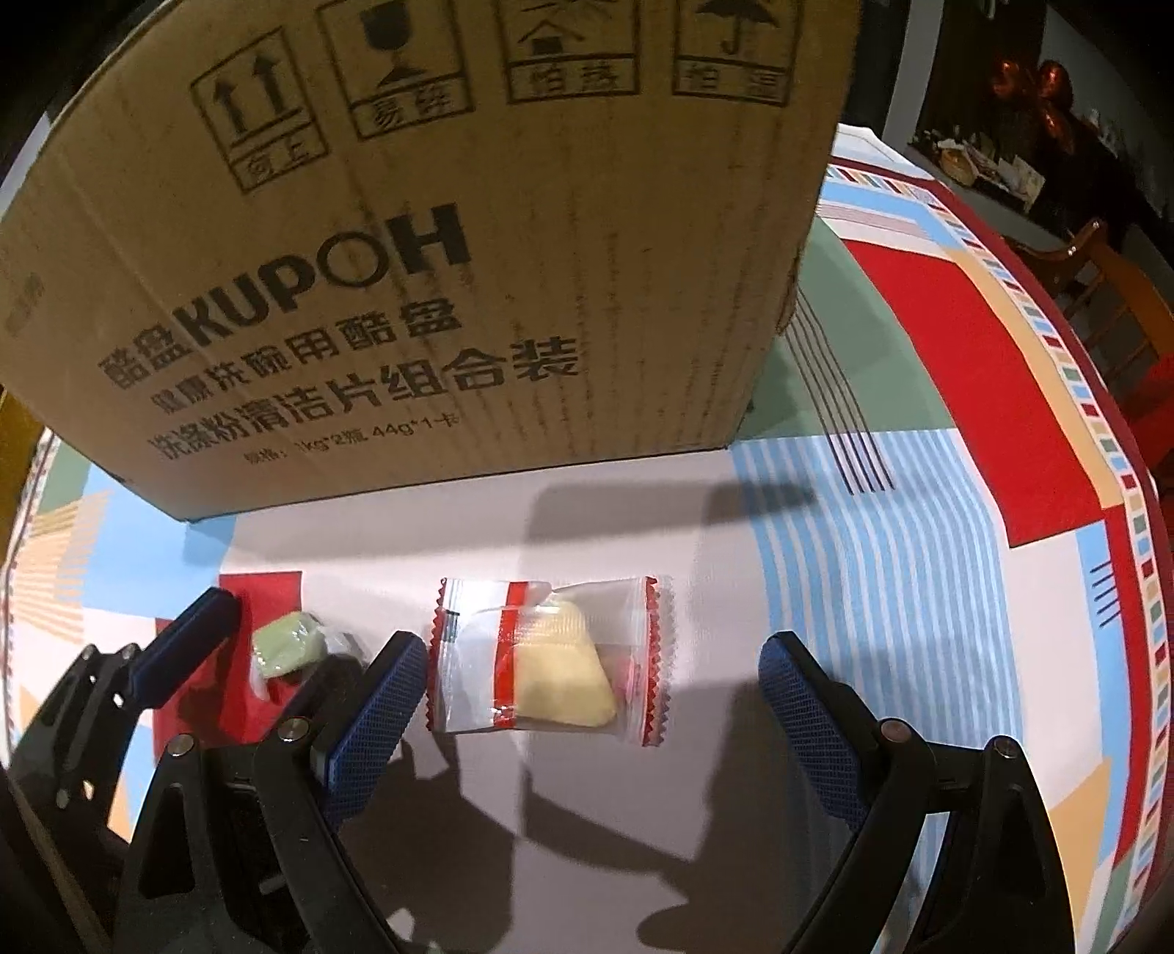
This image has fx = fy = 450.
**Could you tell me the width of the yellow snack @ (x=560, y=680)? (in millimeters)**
21 millimeters

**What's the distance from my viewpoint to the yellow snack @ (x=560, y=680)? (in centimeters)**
10.3 centimeters

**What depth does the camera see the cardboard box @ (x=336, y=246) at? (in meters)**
0.055 meters

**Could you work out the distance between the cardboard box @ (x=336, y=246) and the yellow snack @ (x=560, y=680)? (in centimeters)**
10.1 centimeters

